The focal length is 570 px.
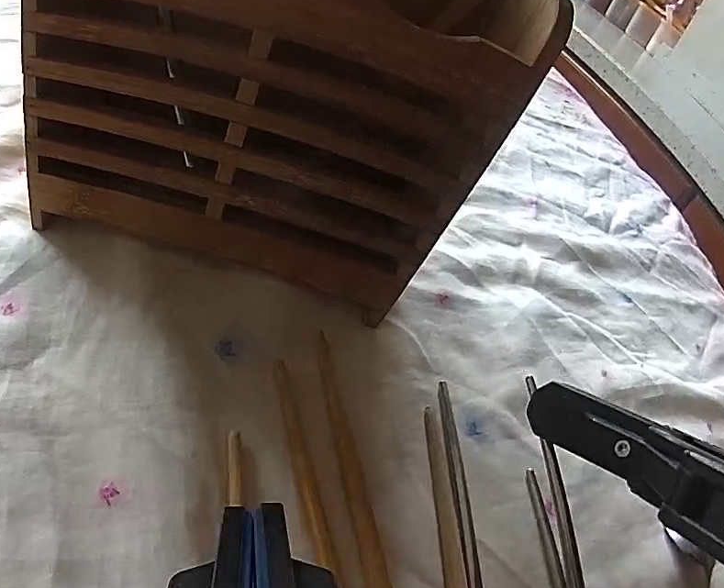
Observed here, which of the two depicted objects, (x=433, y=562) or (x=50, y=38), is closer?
(x=50, y=38)

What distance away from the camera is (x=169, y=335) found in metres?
0.178

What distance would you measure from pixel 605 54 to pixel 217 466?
65.6 centimetres

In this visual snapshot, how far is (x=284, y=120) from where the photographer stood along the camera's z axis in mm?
159

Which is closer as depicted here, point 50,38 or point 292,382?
point 50,38

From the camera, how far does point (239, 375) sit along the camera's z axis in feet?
0.588

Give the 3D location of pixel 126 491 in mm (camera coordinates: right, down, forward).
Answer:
(-64, 54, 139)

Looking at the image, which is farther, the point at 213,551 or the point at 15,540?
the point at 213,551

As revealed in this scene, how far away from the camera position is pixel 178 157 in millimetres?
174

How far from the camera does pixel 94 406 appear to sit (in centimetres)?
15.1

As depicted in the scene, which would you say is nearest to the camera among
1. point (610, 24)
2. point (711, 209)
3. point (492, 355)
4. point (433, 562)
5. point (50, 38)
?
point (50, 38)

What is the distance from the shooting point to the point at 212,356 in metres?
0.180

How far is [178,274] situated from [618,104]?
0.589 metres

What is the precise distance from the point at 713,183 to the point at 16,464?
606mm

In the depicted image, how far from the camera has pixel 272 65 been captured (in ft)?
0.481

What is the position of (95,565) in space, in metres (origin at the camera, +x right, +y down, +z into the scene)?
(-0.067, 0.070, 0.122)

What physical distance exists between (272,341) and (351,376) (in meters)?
0.031

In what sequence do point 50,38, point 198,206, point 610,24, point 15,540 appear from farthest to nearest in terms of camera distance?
point 610,24
point 198,206
point 50,38
point 15,540

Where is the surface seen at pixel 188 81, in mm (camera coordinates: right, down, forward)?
(-47, -63, 152)

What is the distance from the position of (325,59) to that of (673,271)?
0.342 metres

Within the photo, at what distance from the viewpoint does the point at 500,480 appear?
19.7cm

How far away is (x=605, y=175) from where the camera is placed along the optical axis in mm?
439

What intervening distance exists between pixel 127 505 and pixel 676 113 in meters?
0.705
